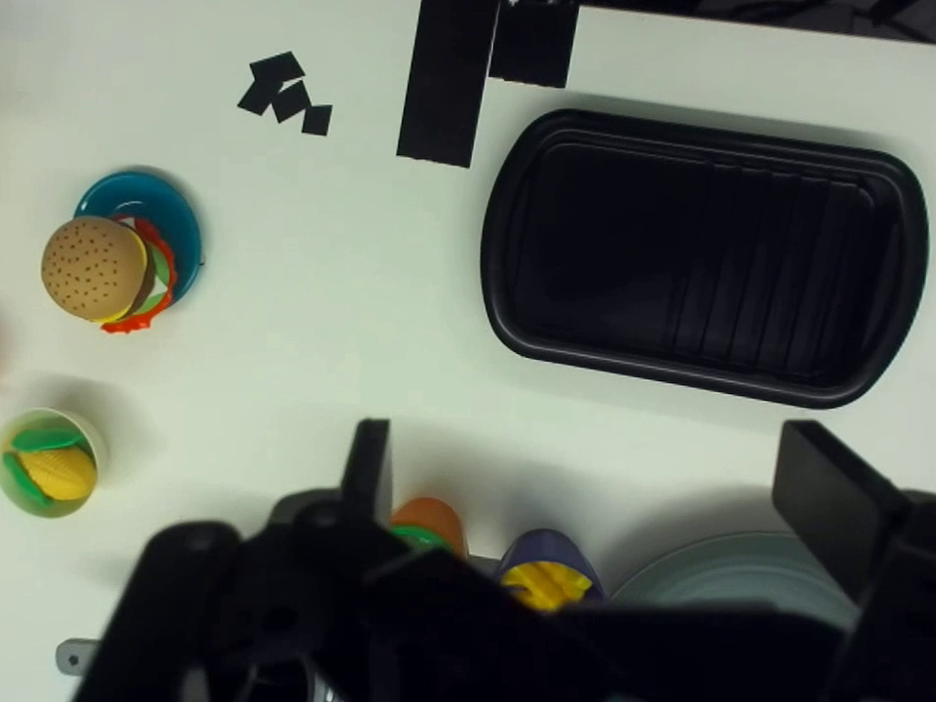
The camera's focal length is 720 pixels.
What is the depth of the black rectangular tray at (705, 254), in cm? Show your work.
Physical size ≈ 25.0 cm
Edges: (484, 230), (922, 290)
Size in pixels = √((922 − 484)² + (290 − 230)²) = 442 px
Depth = focal length × physical size / size in pixels = 720 × 25.0 / 442 = 40.7 cm
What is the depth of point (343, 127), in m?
0.469
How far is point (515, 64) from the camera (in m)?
0.446
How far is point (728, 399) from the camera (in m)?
0.460
